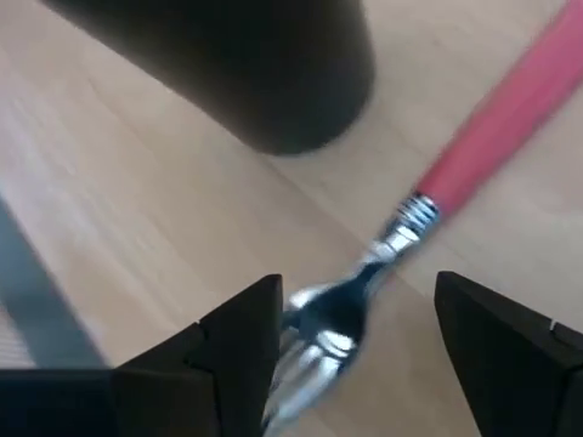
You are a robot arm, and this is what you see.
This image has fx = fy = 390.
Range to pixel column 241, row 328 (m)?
0.073m

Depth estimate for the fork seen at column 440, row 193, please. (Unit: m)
0.111m

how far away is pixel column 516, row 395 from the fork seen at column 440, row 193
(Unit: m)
0.059m

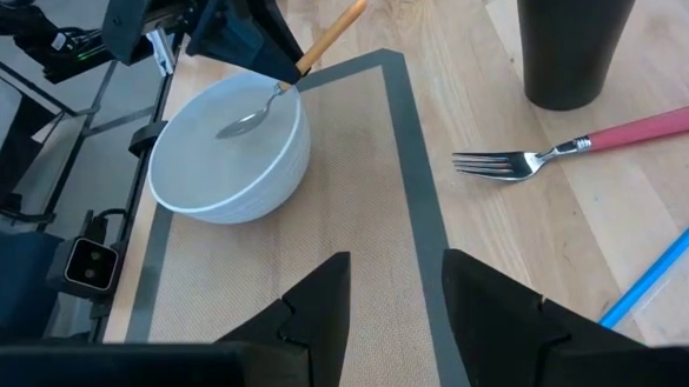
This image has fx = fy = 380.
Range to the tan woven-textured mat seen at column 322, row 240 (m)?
0.326m

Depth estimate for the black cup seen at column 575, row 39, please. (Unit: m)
0.245m

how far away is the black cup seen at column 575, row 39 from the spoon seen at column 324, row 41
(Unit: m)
0.167m

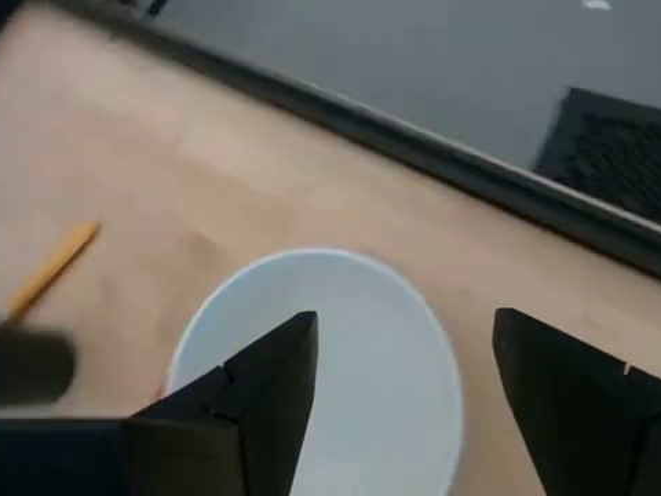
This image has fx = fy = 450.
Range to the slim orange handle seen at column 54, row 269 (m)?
0.380m

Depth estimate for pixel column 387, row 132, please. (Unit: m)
0.299m

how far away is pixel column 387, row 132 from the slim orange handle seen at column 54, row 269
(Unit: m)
0.293m

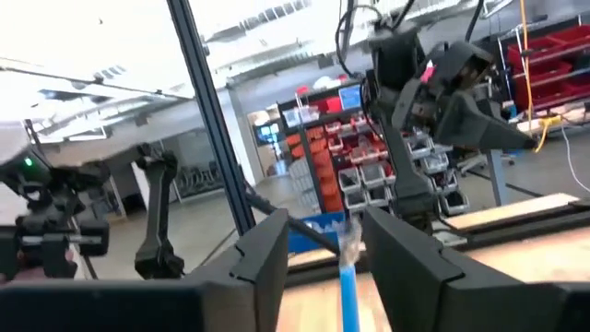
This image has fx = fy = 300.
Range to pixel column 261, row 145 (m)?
4.959m

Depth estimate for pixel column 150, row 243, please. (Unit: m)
0.691m

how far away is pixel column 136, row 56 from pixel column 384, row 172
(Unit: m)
3.291m

